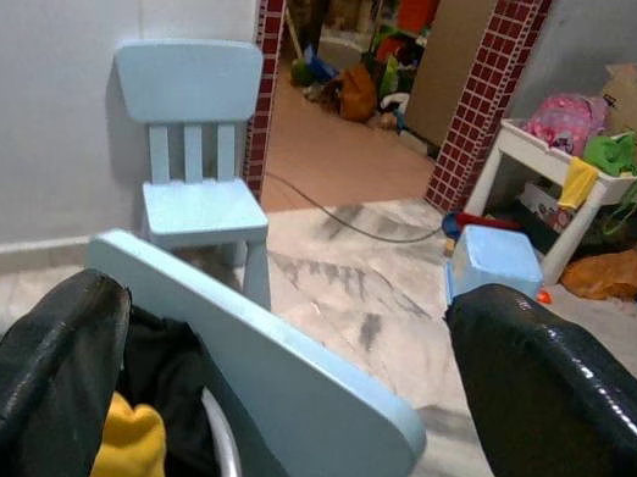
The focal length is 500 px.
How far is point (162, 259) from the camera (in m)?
0.472
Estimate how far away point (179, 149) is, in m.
1.330
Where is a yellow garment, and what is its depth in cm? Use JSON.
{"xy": [583, 176], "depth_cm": 144.5}
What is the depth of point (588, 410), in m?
0.064
